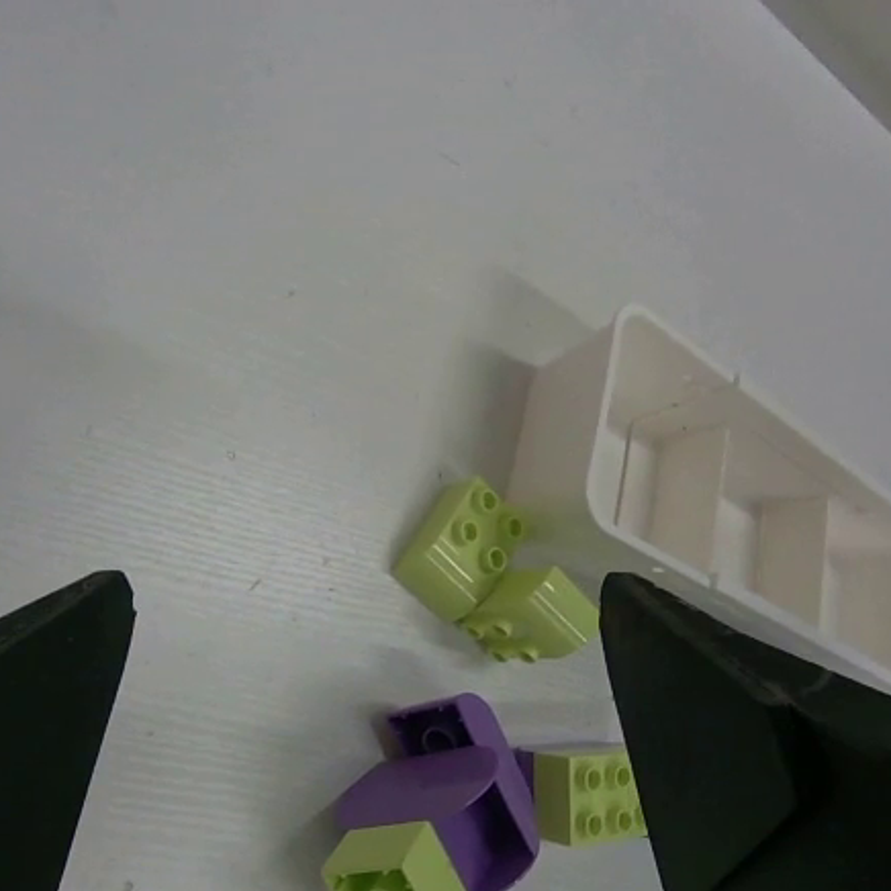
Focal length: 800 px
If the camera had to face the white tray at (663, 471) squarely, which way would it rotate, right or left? Right
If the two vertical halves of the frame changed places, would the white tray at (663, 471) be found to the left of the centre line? Yes
